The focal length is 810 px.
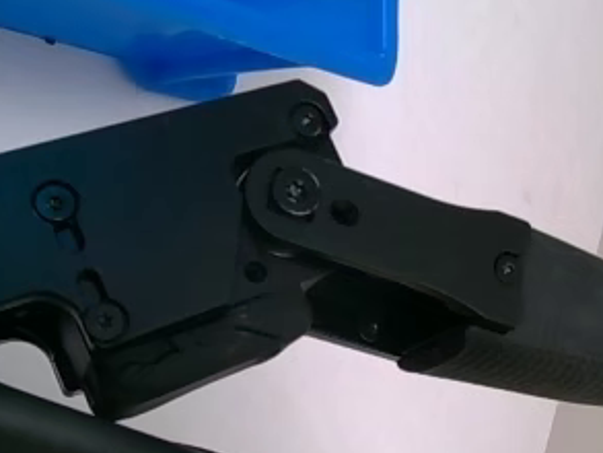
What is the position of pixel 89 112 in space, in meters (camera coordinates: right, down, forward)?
(-0.058, -0.031, 0.232)

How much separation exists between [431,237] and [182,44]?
0.152 m

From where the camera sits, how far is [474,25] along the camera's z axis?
0.393 meters

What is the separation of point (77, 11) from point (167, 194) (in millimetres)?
128

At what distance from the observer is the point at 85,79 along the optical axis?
23.2 centimetres

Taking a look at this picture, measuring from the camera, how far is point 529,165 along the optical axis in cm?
44.8

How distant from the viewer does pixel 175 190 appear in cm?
7.6

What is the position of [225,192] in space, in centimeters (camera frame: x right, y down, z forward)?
(-0.7, -0.3, 7.9)

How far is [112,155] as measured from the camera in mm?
74

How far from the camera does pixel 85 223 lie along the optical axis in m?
0.072

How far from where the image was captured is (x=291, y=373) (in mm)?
293

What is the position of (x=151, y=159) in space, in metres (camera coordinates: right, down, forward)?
(-0.014, -0.006, 0.076)

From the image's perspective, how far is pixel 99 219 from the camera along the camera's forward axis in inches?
2.85

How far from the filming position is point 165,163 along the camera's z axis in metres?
0.076
